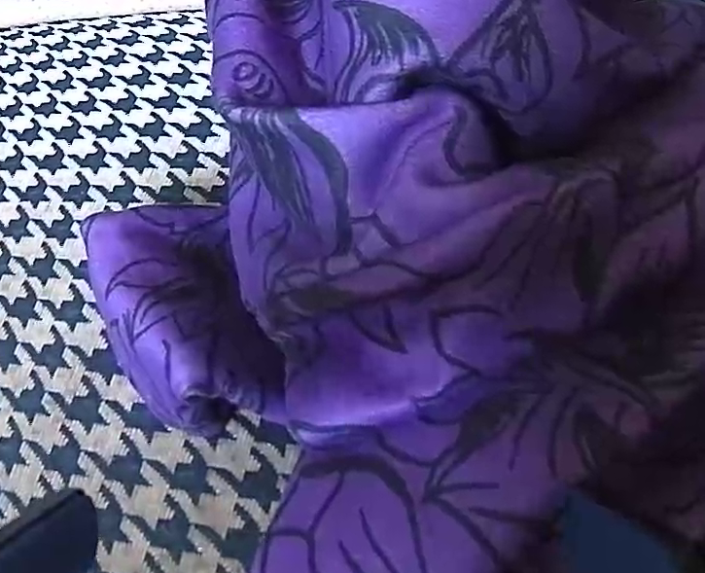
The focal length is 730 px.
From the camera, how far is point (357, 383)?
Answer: 183 millimetres
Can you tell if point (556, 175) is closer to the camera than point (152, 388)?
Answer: yes
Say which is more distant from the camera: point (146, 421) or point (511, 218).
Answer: point (146, 421)
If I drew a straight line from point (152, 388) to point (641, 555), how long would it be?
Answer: 173 millimetres
